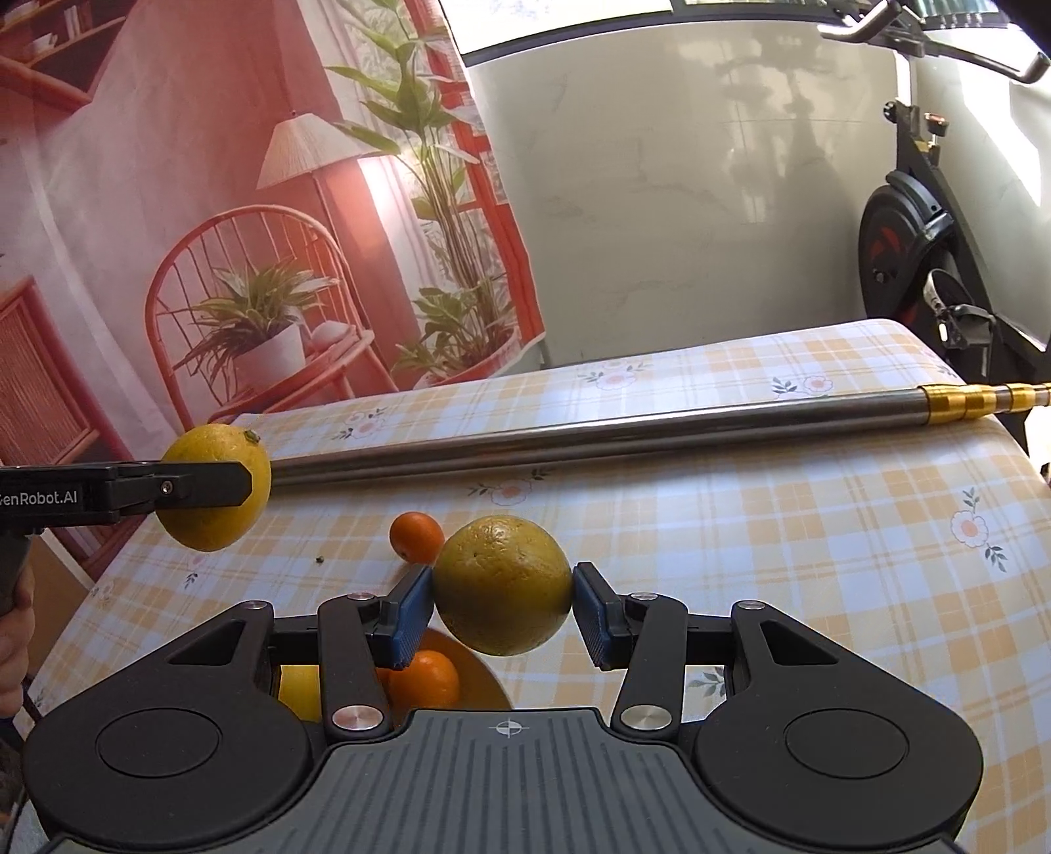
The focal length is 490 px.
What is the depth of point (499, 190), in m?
1.10
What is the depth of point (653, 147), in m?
1.07
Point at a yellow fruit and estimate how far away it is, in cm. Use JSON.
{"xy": [501, 576], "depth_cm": 12.0}
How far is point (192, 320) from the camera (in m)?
0.69
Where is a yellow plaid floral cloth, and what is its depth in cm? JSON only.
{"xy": [910, 544], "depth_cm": 21.1}
